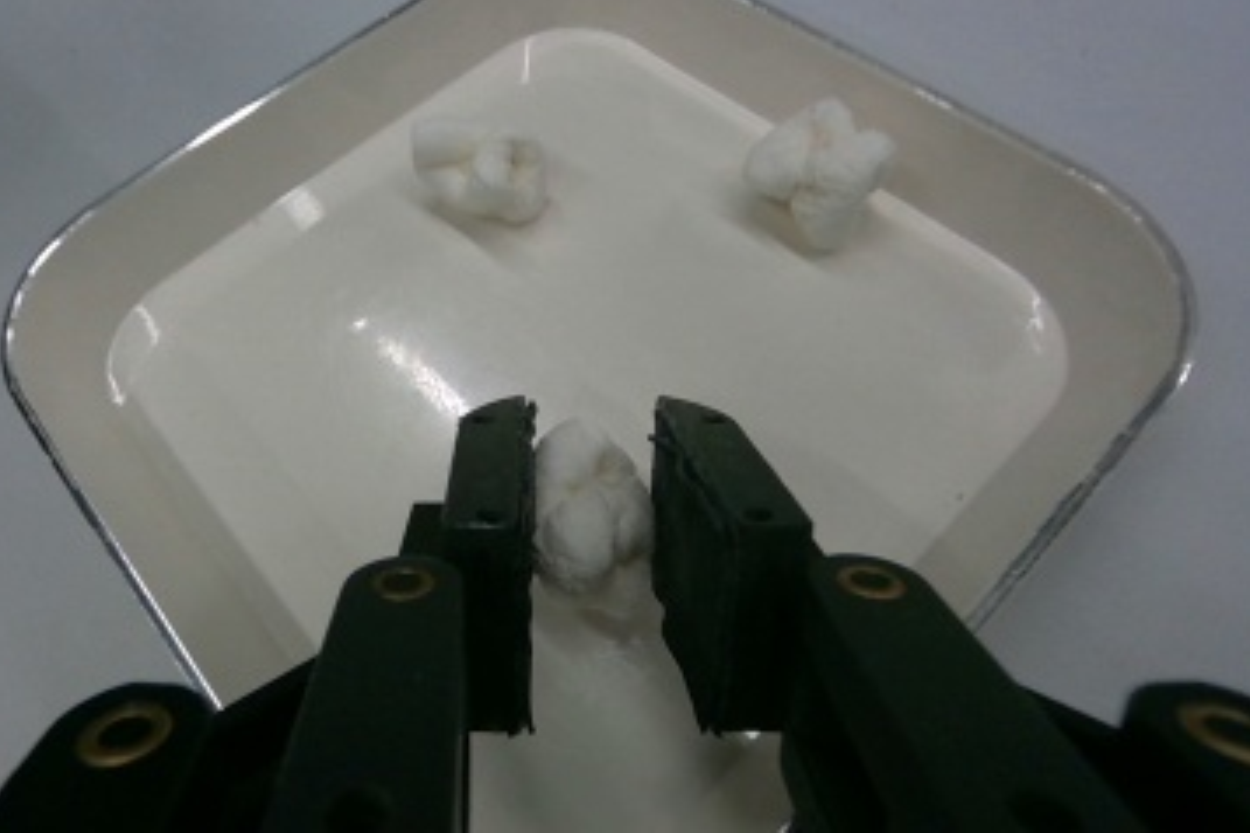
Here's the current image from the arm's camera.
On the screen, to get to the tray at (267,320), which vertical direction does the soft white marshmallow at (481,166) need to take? down
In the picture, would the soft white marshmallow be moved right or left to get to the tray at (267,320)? left
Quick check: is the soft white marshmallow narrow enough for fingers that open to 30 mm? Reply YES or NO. YES
